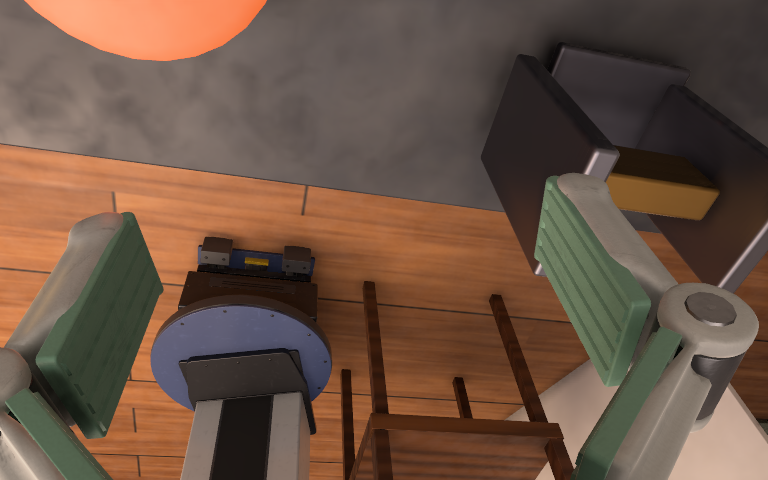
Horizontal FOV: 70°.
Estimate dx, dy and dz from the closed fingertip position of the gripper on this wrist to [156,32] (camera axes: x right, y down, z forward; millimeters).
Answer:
(-69, -69, 52)

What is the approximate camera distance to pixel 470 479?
1294 millimetres

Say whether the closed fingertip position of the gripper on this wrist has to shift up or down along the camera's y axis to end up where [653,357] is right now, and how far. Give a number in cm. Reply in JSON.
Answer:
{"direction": "down", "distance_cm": 2.1}

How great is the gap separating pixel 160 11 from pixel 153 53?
0.016 m

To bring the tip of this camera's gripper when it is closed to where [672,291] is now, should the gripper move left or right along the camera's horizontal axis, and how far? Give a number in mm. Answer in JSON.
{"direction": "right", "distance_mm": 60}

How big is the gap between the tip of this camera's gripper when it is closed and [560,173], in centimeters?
9.8

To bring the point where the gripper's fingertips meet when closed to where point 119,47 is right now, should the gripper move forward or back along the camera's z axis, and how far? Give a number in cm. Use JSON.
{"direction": "forward", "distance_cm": 5.5}

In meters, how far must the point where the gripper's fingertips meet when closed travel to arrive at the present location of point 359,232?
1.285

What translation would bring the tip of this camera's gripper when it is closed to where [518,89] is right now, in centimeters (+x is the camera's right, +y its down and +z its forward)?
(6.9, -6.5, 10.8)

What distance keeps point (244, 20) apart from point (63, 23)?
0.060 meters

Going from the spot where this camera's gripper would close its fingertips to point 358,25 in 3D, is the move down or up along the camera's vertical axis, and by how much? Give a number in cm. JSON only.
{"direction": "up", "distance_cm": 9.8}

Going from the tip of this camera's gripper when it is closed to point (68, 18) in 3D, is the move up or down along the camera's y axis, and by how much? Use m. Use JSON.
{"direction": "up", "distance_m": 0.072}

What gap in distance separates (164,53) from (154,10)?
0.015 m

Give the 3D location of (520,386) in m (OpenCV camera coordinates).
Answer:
(0.339, 0.364, 1.357)

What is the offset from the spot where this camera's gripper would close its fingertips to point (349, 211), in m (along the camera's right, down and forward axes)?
(-0.078, -0.070, 1.241)

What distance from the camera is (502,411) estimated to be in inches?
77.39

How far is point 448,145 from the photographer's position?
29.6 cm

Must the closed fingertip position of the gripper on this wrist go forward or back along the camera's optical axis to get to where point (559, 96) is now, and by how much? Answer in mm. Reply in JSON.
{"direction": "forward", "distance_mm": 76}

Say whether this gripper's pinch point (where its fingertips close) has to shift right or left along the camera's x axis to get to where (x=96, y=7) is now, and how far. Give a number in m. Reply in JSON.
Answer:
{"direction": "left", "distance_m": 0.087}

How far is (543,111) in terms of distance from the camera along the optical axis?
21.7 cm
